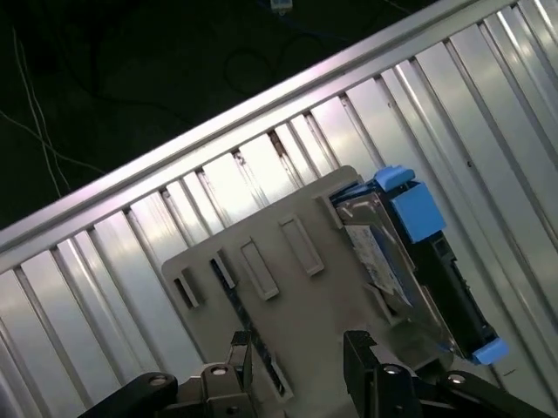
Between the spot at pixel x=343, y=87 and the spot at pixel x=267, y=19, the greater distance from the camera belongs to the spot at pixel x=267, y=19.
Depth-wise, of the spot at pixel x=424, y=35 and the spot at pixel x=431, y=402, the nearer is the spot at pixel x=431, y=402.
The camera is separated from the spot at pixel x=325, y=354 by 32 cm.
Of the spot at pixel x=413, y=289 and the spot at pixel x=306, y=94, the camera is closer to the spot at pixel x=413, y=289.
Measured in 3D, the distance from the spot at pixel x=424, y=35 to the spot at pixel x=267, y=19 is 98 cm.
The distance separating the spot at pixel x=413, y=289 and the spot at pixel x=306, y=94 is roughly 22 cm.
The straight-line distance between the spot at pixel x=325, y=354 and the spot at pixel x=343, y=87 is 26 cm.
